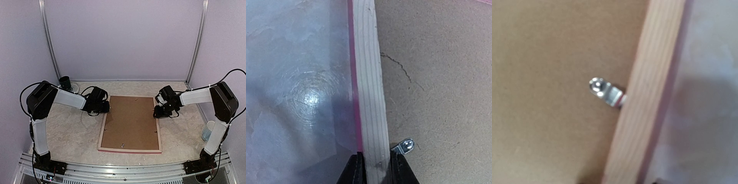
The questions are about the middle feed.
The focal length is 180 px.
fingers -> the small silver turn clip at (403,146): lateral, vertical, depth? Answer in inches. Right: 0.7 inches, up: 0.0 inches and forward: 0.5 inches
